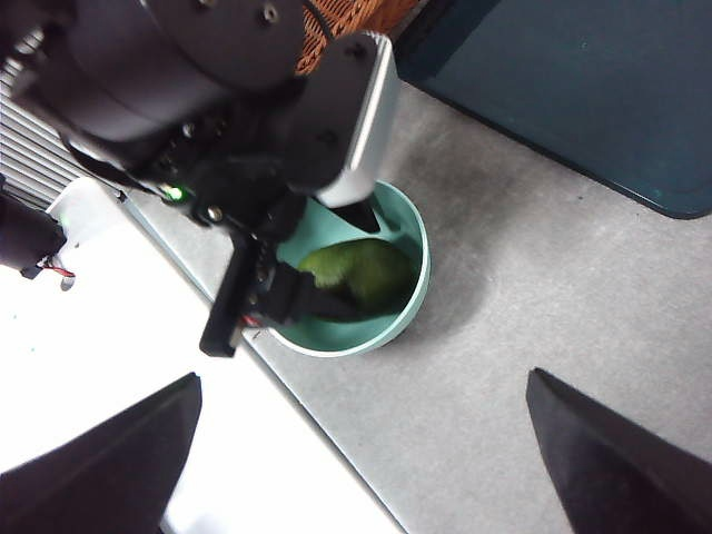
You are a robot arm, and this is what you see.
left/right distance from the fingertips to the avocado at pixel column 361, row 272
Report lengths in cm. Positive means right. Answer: -0.3
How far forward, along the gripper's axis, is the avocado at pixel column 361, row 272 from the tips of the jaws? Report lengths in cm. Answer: 17.9
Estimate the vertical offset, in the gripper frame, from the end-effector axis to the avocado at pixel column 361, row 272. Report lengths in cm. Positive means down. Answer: 4.2
